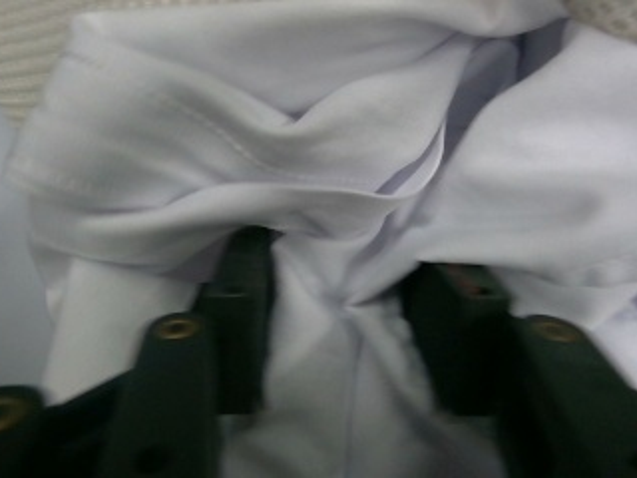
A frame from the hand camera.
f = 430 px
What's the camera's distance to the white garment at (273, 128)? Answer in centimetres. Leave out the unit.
8.5
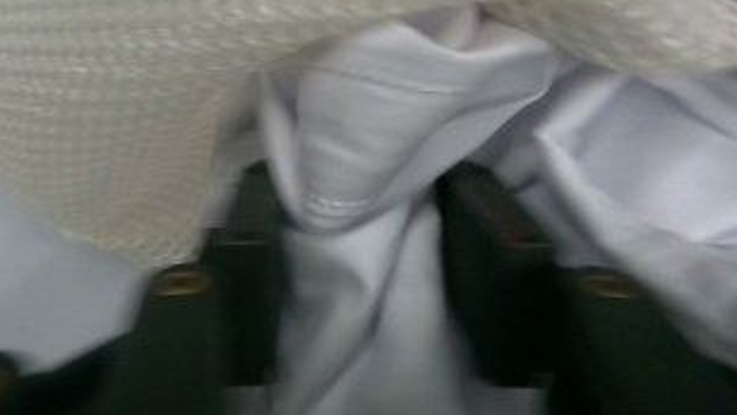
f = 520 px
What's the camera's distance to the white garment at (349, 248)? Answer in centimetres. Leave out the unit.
8.5
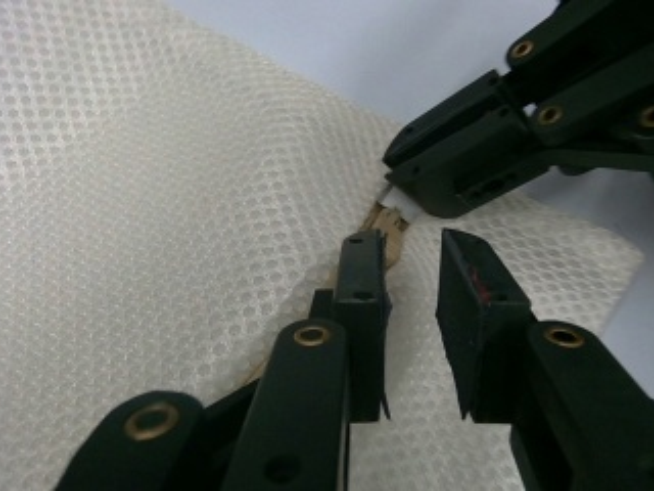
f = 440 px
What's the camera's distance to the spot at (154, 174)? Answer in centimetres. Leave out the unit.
15.1
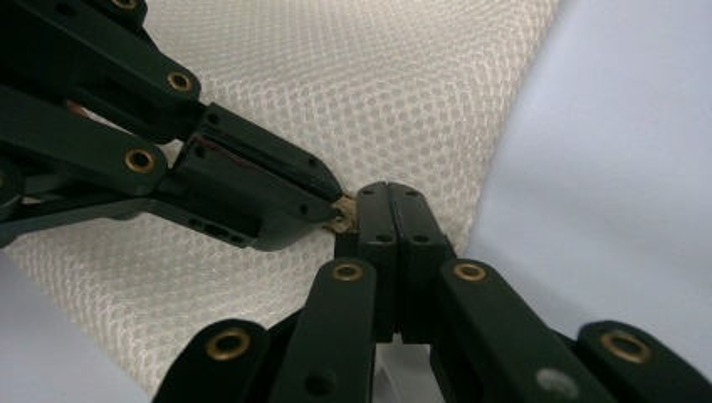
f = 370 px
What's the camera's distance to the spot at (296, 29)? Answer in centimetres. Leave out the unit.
15.9
